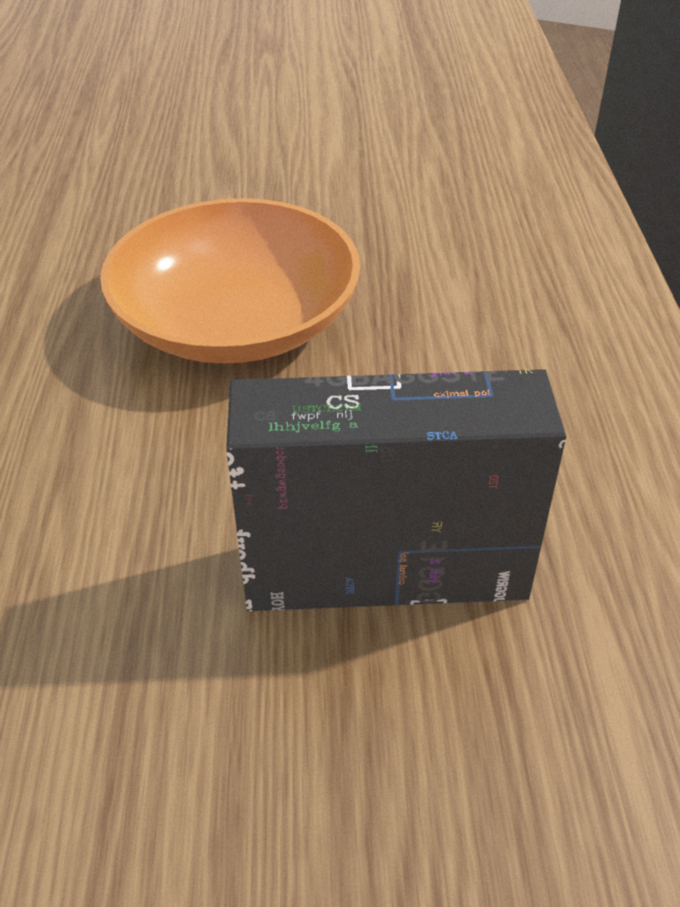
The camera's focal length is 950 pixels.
Seen from the camera, the spot at pixel 354,228 lies at a depth of 45.9 centimeters.
Of the bowl near 231,279 and the spot at pixel 599,879, the more remote from the camera is the bowl near 231,279.
From where the picture was taken, the box near 391,486 is about 26.2 centimeters away.
From the viewpoint of this photo, the spot at pixel 92,473 is 34.4 centimeters away.
